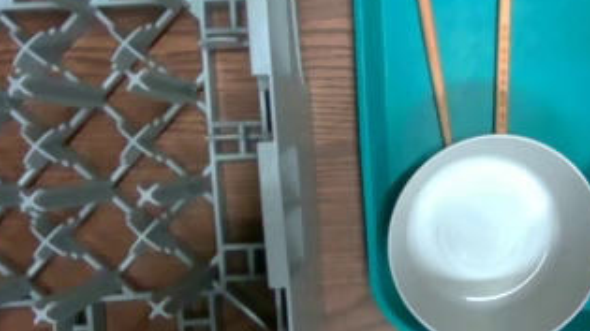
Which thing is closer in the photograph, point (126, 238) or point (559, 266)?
point (559, 266)

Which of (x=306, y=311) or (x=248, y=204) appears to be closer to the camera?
(x=306, y=311)

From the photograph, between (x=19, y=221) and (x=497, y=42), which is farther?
(x=19, y=221)

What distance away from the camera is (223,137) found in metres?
0.372

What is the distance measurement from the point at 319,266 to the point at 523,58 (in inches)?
7.01

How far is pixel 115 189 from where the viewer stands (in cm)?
38.0

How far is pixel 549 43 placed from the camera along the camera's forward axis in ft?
1.161

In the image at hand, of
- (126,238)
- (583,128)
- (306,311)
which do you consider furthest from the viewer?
(126,238)

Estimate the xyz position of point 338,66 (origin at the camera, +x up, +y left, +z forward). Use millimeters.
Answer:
(60, -27, 374)

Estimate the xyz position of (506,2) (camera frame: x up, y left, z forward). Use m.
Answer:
(0.098, -0.126, 0.354)

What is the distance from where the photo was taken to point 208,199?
37.6 centimetres

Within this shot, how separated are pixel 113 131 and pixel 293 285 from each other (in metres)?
0.159

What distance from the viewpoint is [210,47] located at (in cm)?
37.3

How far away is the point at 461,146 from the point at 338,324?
0.460ft

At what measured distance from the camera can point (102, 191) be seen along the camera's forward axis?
37.7 centimetres

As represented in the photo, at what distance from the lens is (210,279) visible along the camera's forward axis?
0.372 metres

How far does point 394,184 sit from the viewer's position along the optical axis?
0.369 m

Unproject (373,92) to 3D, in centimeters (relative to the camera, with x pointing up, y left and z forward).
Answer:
(4.3, -4.7, 36.3)

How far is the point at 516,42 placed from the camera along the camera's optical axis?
0.356 m

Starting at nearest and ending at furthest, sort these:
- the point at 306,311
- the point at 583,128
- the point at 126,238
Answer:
the point at 306,311, the point at 583,128, the point at 126,238

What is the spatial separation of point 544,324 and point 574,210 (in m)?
0.068

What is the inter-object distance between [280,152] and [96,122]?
148 millimetres

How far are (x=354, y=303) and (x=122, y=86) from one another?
7.47 inches
